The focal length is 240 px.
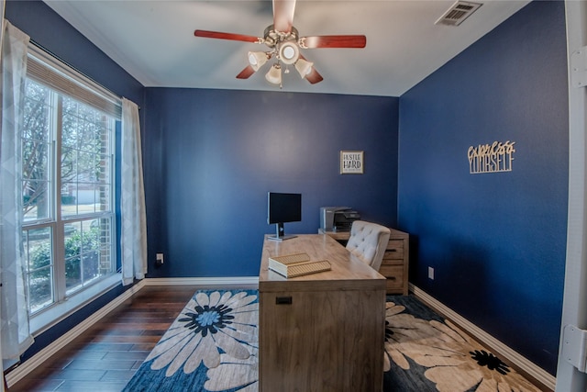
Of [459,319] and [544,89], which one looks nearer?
[544,89]

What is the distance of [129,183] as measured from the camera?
2611mm

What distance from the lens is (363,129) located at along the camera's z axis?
11.0ft

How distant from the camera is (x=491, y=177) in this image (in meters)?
1.96

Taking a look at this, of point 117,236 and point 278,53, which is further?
point 117,236

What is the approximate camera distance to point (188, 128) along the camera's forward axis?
3.13 m

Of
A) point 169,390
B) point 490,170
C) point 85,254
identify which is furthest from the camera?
point 85,254

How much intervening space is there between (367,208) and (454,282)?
1.32 meters

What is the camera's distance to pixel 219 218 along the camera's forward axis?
318 cm

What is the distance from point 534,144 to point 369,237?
126 cm

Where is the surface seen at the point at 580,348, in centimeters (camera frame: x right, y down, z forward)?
(67, 35, 57)

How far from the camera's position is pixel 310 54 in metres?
2.29

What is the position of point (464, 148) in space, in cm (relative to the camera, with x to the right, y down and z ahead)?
(156, -44, 223)

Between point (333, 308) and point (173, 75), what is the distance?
116 inches

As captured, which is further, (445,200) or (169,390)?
(445,200)

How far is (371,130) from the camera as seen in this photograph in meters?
3.35

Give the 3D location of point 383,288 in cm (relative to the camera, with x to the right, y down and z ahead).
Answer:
(48, 49, 130)

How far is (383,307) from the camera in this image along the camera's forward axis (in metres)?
1.31

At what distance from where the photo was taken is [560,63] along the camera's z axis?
1.49 m

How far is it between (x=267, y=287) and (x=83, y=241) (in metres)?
2.13

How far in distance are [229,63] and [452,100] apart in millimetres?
2255

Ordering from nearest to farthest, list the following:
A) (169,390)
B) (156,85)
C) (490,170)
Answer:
(169,390)
(490,170)
(156,85)

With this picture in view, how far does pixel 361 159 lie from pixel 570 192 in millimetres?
2794
